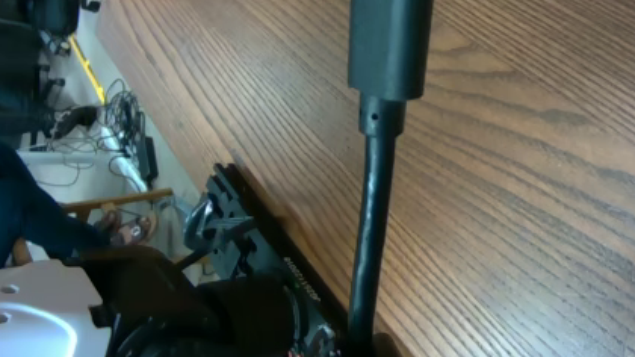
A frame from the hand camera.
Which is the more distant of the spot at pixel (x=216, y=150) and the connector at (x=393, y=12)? It's the spot at pixel (x=216, y=150).
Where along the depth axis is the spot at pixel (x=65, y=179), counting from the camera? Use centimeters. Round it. 274 centimeters, roughly.
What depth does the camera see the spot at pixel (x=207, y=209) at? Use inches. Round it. Looks like 18 inches.
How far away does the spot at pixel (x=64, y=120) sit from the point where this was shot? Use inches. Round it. Close to 118 inches.
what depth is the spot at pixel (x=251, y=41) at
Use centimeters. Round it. About 45 centimeters.
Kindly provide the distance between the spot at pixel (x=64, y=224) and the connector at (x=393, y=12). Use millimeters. Looks like 1869 millimeters.
